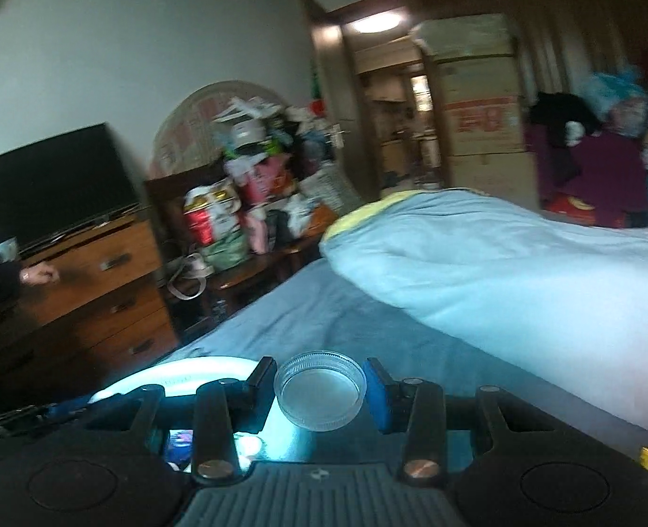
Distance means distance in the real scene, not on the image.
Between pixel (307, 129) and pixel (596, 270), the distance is 2.19 meters.
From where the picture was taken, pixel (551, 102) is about 1.35 meters away.
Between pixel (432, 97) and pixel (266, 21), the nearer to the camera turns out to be pixel (432, 97).
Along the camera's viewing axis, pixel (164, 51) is 1.68 meters out.
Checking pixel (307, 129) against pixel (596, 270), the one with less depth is pixel (596, 270).
